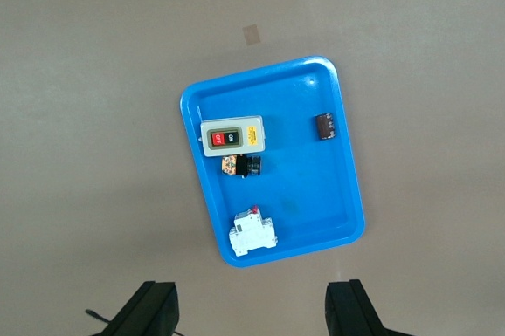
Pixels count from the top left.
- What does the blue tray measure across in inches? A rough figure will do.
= 11
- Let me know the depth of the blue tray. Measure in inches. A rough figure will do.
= 25
